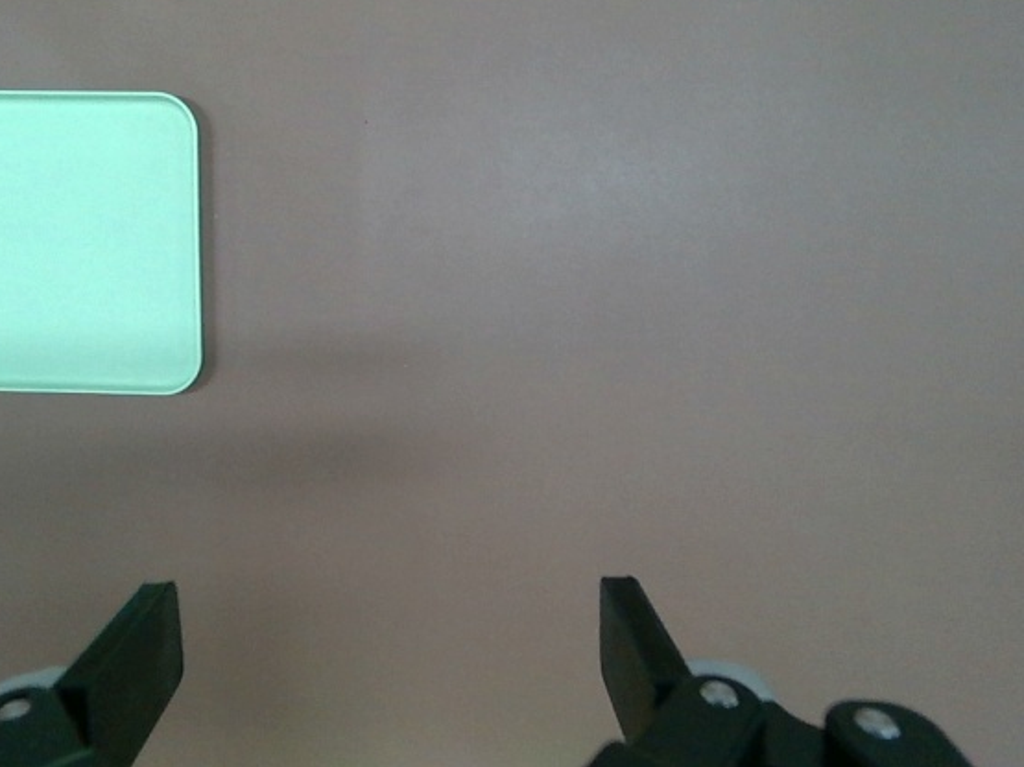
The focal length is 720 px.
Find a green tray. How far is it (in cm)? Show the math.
Pixel: (21, 225)
Edges: (22, 93), (22, 389)
Size in pixels = 389 − 93 = 296 px
Real size ≈ 26.5 cm
Distance from the camera = focal length × real size / size in pixels = 720 × 26.5 / 296 = 64.5 cm
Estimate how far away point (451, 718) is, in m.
0.680
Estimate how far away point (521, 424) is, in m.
0.645
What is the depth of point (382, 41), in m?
0.610
